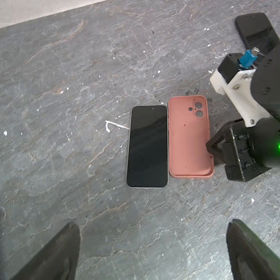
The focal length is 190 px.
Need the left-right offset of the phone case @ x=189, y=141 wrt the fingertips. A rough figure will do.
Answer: Right: 7 cm
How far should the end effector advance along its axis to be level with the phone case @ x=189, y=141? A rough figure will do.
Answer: Around 24 cm
